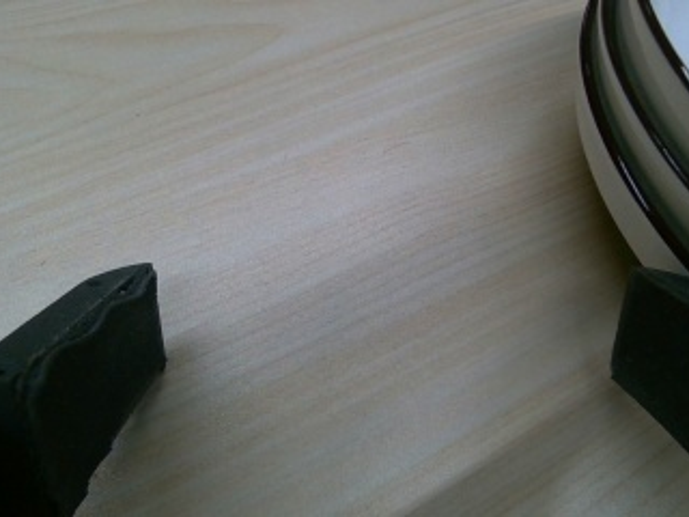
> What's the camera's distance to the spot at pixel (371, 70)? I need it in centimeters. Digits only.
14.8
> Estimate the camera's range to the spot at pixel (39, 229). I need it in centimeters. Digits only.
11.0
> Which one is deeper in the image, the spot at pixel (80, 440) or the spot at pixel (593, 132)?
spot at pixel (593, 132)
> In terms of distance from the camera, does the spot at pixel (149, 414) exceed the spot at pixel (110, 102)? Answer yes or no.
No.
> Need depth of the spot at pixel (317, 235) from the camera. I need it in centimeters. Digits only.
11.7
